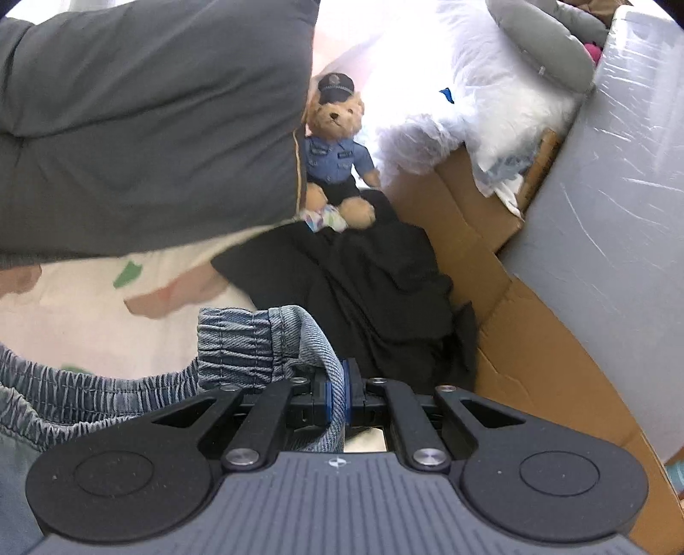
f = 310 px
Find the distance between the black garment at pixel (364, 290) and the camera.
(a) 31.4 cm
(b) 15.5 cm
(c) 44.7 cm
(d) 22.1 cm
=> c
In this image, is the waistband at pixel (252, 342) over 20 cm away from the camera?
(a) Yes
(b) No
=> b
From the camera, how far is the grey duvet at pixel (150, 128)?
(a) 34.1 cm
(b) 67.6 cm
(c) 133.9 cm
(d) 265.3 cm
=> a
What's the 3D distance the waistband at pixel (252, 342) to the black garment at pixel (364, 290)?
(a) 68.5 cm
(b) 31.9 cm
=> b
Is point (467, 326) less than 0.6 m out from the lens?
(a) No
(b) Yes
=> b
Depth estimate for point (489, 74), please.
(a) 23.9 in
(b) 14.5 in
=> b
